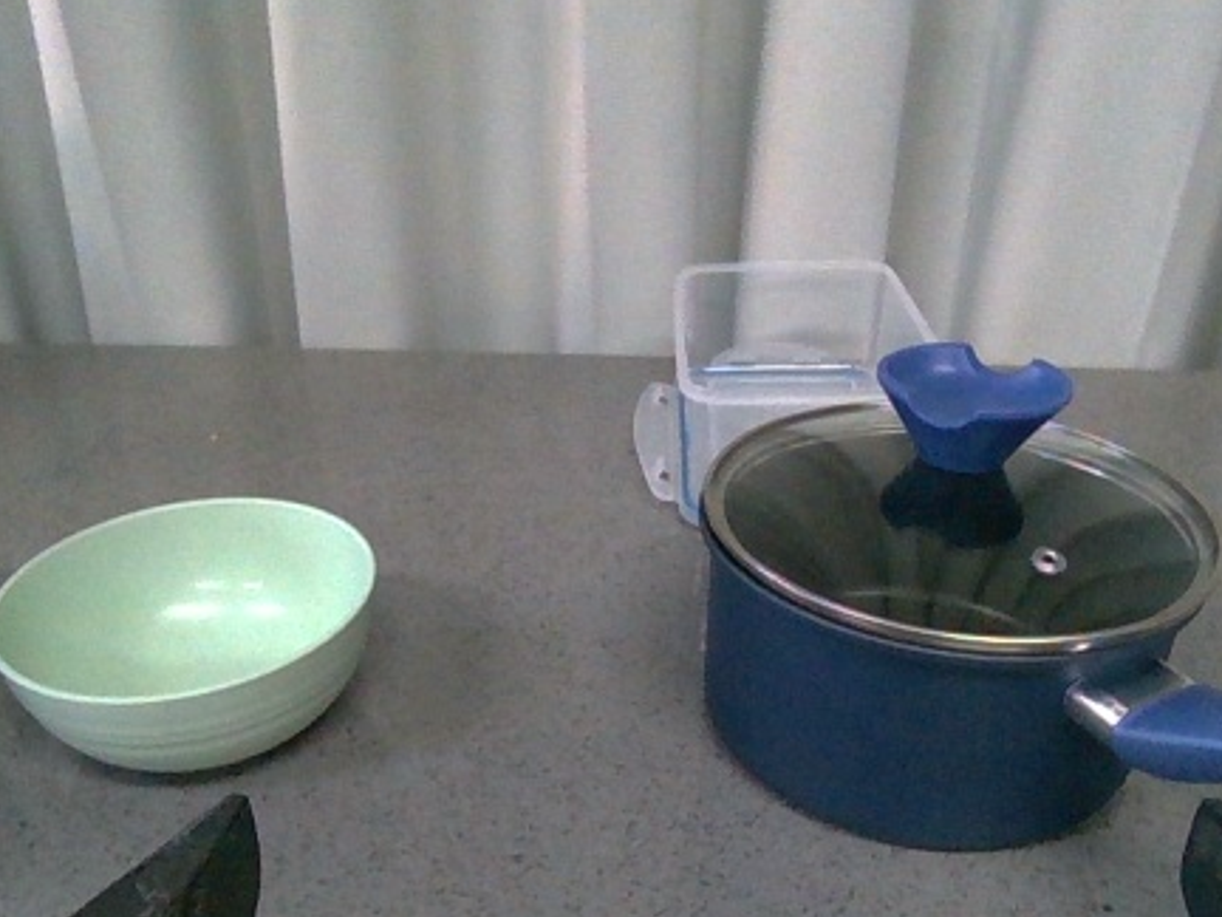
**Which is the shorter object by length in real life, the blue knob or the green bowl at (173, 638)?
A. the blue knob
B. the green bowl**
A. the blue knob

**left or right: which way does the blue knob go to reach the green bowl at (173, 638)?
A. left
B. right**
A. left

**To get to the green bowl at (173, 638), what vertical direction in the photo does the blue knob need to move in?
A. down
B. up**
A. down

